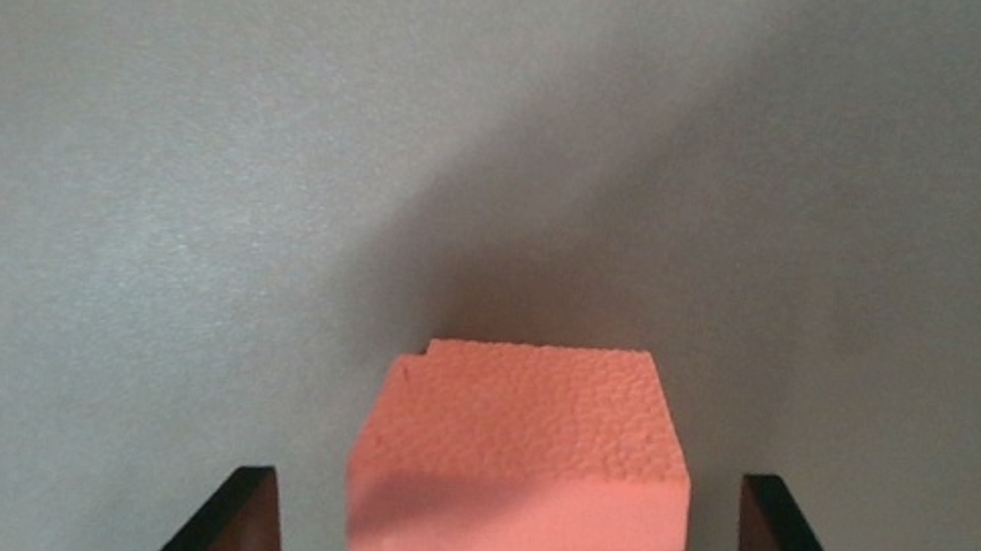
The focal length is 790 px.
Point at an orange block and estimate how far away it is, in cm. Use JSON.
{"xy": [519, 477], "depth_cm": 13.2}
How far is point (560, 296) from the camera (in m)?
0.19
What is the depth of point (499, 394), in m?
0.16
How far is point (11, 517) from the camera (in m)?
0.20
